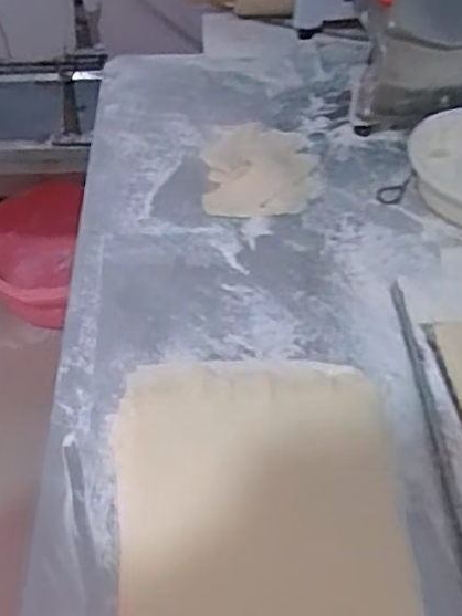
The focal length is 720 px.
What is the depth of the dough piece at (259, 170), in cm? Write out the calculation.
Edge pixels: (201, 158), (317, 159)
Actual span ~ 14.6 cm
Span in the image = sqrt((317 - 201)**2 + (159 - 158)**2) = 116 px
Depth = focal length * actual span / span in the image = 720 * 14.6 / 116 = 90.6 cm
